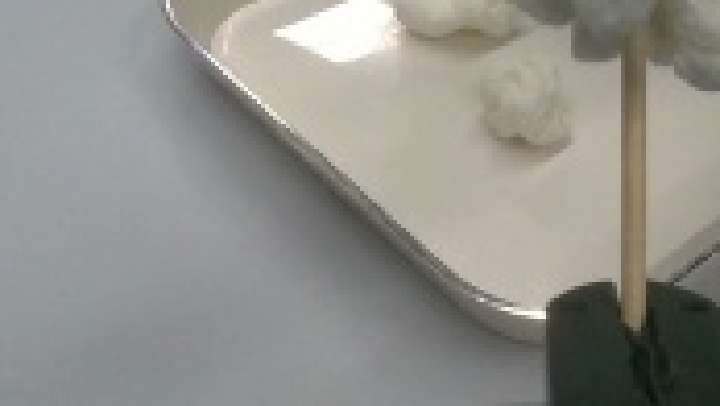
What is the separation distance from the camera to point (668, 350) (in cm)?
8.5

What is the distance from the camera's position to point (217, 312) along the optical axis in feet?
0.618

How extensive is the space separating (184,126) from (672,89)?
0.122 m

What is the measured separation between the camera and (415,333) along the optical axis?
182mm

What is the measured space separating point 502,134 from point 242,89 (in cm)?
5.9

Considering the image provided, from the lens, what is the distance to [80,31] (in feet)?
0.832

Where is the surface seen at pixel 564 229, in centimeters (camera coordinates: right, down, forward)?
(4.6, 0.6, 19.8)

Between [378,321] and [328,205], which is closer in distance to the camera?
[378,321]

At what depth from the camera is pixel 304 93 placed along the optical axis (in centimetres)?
23.2

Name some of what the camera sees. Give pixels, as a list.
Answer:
- wooden skewer (635, 101)

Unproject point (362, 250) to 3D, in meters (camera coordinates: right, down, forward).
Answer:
(0.001, 0.011, 0.198)

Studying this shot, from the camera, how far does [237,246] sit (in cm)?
20.0

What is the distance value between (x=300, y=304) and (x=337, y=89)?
0.066 metres

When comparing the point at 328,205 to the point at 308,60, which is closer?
the point at 328,205

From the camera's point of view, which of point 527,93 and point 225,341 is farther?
point 527,93

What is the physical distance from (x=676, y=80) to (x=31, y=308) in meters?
0.162

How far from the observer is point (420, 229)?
0.199 meters

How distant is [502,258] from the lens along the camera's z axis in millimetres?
193
